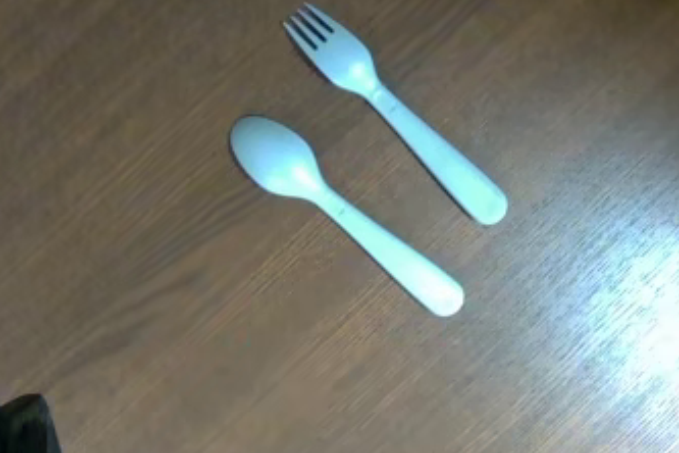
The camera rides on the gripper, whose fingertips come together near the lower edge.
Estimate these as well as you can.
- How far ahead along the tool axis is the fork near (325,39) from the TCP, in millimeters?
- 281 mm
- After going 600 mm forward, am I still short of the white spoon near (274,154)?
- no
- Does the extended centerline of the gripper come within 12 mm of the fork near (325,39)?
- no
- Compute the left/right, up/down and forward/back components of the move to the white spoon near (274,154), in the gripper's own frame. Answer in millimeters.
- 56 mm left, then 58 mm down, then 256 mm forward
